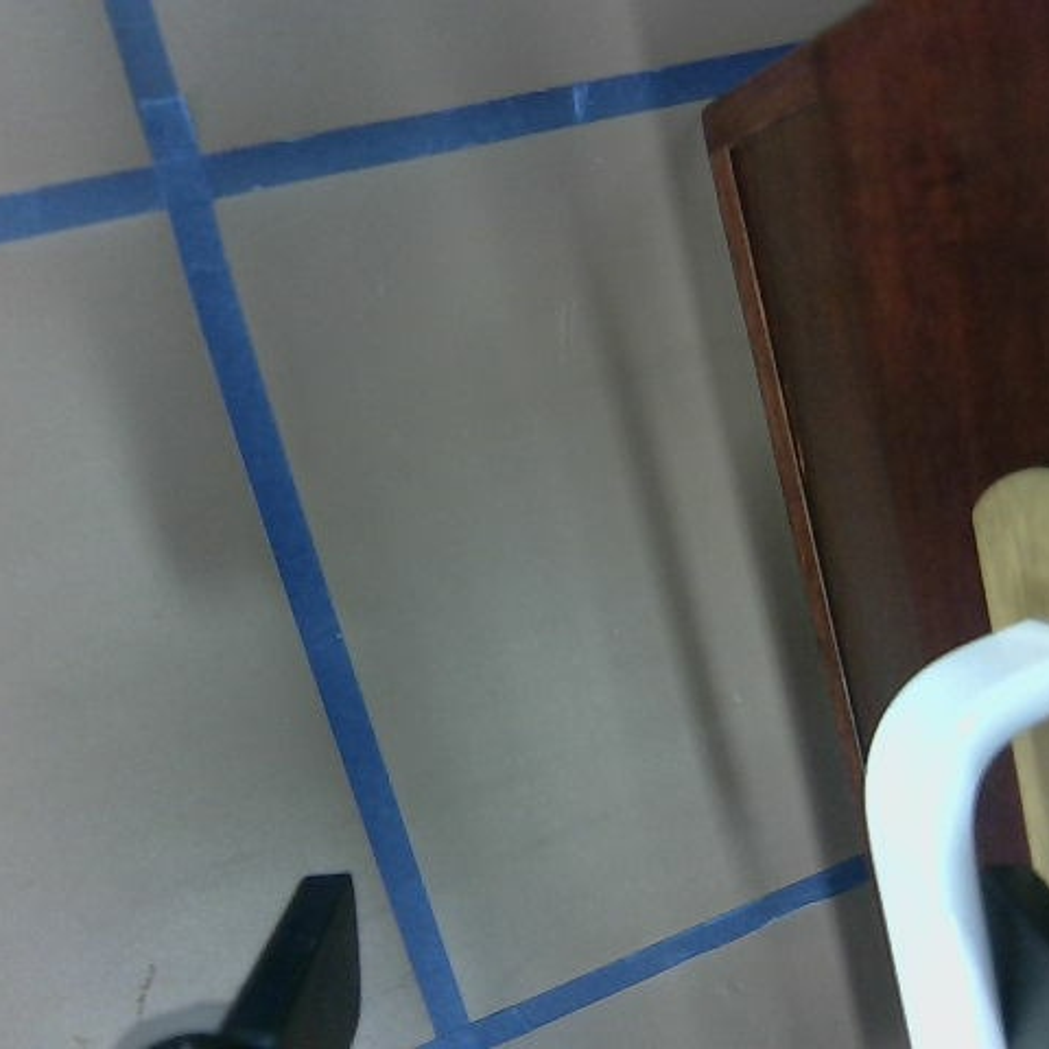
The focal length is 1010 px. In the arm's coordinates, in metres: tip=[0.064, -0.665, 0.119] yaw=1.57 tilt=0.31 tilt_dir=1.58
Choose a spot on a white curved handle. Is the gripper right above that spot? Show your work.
White curved handle: at (1032, 672)
Going straight down, the gripper lands at: (490, 695)
Offset right in the picture ≈ 0.054 m
Offset up in the picture ≈ 0.034 m
Picture right, in the arm's axes = (cos(yaw), sin(yaw)) = (cos(1.57), sin(1.57)) = (0.001, 1.000)
Picture up, in the arm's axes = (-sin(yaw), cos(yaw)) = (-1.000, 0.001)
Move = offset right · picture right + offset up · picture up = 0.054 · (0.001, 1.000) + 0.034 · (-1.000, 0.001) = (-0.034, 0.054) m
Target = tip + move = (0.064, -0.665) + (-0.034, 0.054) = (0.030, -0.611) m
Length of the move = √((-0.034)² + 0.054²) = 0.064 m
Lined up (within 0.02 m)? 0.064 ≥ 0.02, so no
